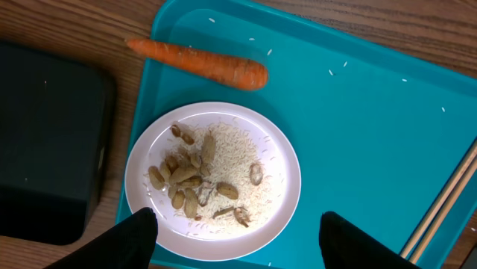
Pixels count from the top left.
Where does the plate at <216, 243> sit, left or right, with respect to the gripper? left
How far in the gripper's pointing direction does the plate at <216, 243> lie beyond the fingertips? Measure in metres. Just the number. 0.133
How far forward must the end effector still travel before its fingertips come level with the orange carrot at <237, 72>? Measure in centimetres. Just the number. 15.2
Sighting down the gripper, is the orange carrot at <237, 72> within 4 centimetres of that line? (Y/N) Y.
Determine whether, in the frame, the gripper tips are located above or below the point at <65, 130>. Below.
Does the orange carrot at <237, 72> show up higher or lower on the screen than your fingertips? Higher.
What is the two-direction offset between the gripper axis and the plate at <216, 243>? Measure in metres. left by 0.027, down by 0.172
